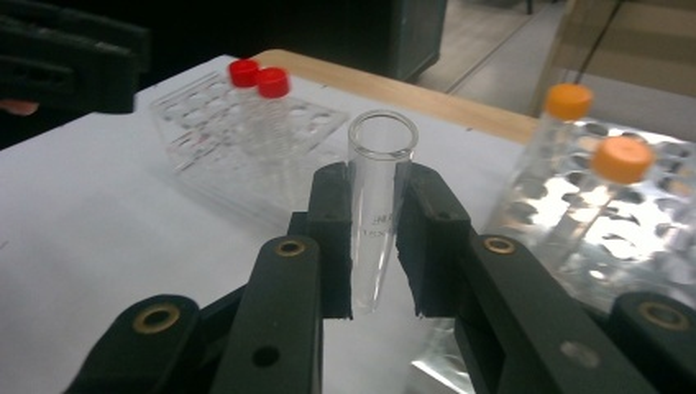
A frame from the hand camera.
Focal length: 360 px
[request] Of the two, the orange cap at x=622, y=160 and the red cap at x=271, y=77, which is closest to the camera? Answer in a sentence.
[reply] In the comparison between the orange cap at x=622, y=160 and the red cap at x=271, y=77, the closer to the camera is the orange cap.
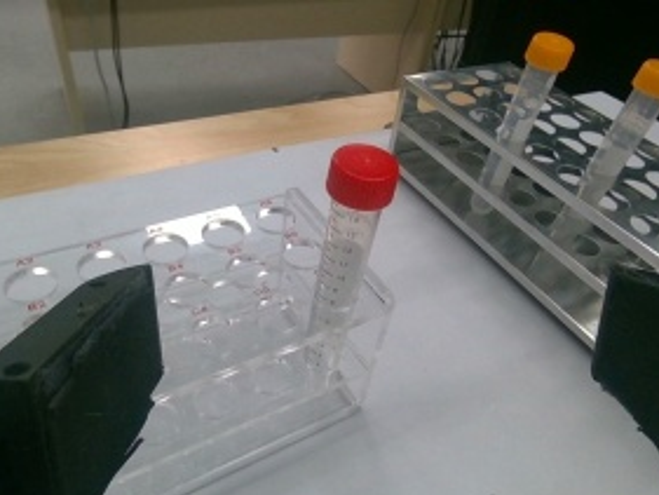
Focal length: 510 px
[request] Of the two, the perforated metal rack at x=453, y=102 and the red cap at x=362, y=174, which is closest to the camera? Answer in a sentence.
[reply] In the comparison between the perforated metal rack at x=453, y=102 and the red cap at x=362, y=174, the closer to the camera is the red cap.
